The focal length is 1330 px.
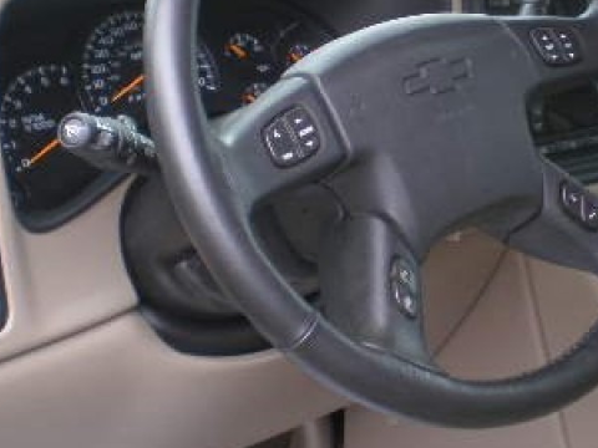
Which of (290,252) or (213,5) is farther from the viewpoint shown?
(213,5)

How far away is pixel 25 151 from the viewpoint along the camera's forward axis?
55.5 inches

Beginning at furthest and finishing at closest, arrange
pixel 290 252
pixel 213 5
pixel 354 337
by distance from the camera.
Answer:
1. pixel 213 5
2. pixel 290 252
3. pixel 354 337

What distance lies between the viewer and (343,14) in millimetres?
1690

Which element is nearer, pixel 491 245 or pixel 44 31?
pixel 44 31

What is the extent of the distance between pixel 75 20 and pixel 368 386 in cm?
63

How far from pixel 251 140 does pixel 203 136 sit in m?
0.07

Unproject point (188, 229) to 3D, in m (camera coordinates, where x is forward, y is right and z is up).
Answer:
(1.05, -0.09, 0.00)

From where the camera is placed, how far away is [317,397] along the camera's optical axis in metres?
1.78

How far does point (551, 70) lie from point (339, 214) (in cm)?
28

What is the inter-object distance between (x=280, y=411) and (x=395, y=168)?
64cm

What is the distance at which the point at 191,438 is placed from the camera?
1.63 meters

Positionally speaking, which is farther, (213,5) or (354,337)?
(213,5)

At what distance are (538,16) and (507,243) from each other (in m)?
0.24

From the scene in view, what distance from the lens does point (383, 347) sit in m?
1.09

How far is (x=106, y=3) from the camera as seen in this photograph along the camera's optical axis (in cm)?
149

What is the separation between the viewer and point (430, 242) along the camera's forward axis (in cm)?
120

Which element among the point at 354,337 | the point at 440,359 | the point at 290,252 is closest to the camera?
the point at 354,337

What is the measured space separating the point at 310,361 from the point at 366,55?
1.00 ft

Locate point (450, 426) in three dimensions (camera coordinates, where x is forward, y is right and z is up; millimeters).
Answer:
(1098, 125, -166)

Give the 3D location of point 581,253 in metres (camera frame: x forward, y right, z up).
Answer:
(1.29, 0.28, -0.03)

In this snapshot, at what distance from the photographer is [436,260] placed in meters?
1.68

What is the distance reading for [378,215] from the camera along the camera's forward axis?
1171 mm
